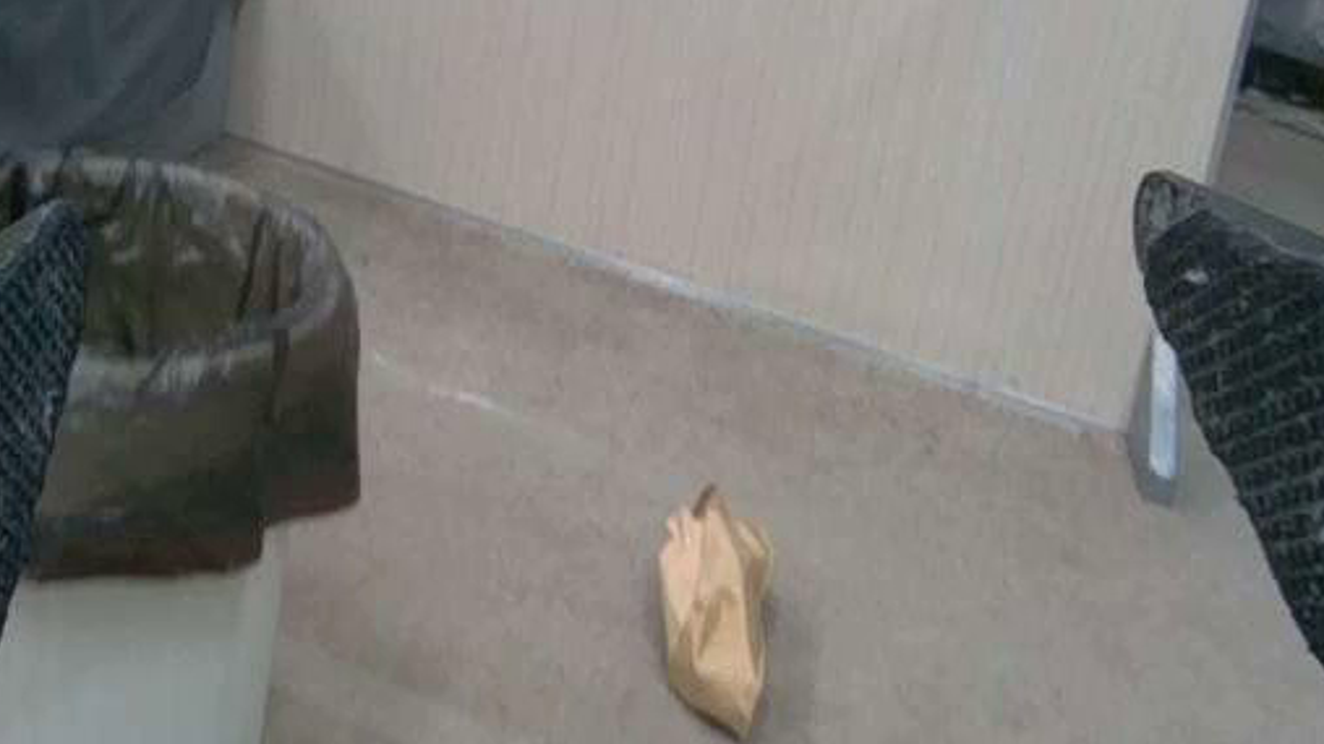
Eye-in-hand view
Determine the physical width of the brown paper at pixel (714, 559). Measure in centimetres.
about 7 cm
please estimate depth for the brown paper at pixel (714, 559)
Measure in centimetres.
about 96 cm
